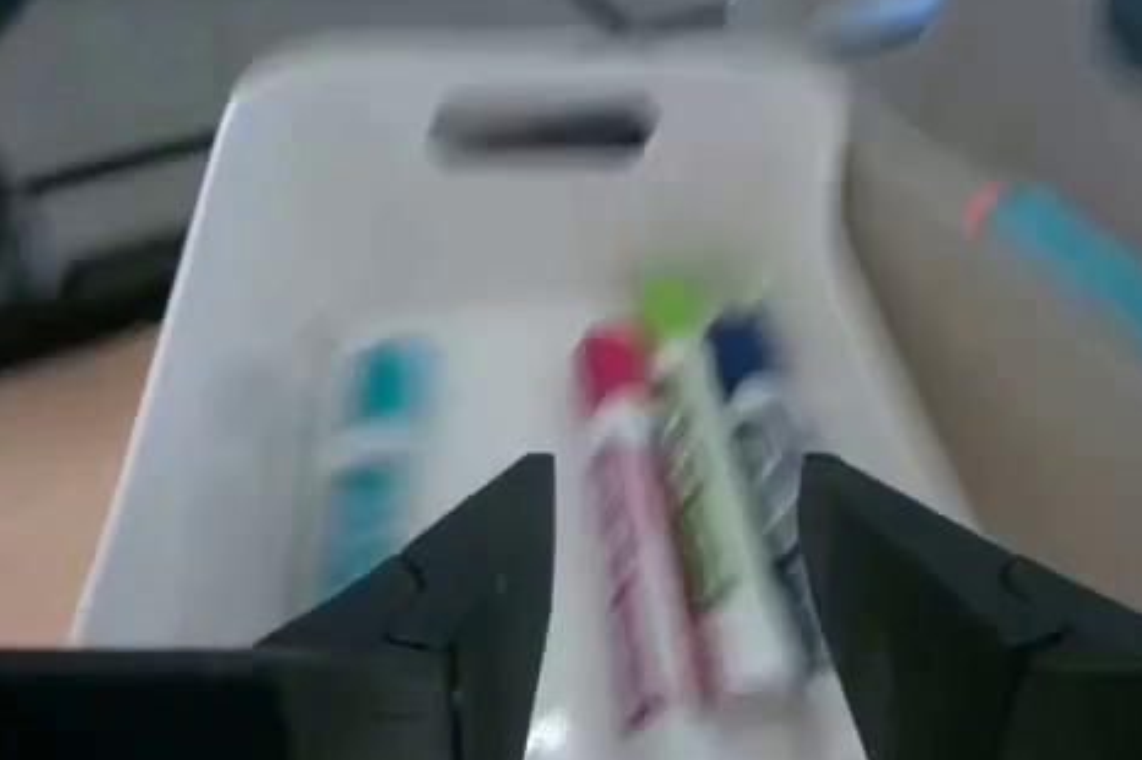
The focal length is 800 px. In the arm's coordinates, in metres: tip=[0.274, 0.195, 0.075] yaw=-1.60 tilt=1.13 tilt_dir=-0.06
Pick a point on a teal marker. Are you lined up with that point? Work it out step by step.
Teal marker: pixel (366, 459)
Going straight down, the gripper lands at: (640, 696)
Error right in the picture ≈ -0.069 m
Error up in the picture ≈ 0.060 m
Picture right, in the arm's axes = (cos(yaw), sin(yaw)) = (cos(-1.60), sin(-1.60)) = (-0.029, -1.000)
Picture up, in the arm's axes = (-sin(yaw), cos(yaw)) = (1.000, -0.029)
Move = error right · picture right + error up · picture up = -0.069 · (-0.029, -1.000) + 0.060 · (1.000, -0.029) = (0.062, 0.067) m
Goal = tip + move = (0.274, 0.195) + (0.062, 0.067) = (0.336, 0.262) m
Length of the move = √(0.062² + 0.067²) = 0.091 m
Lined up (within 0.02 m)? 0.091 ≥ 0.02, so no
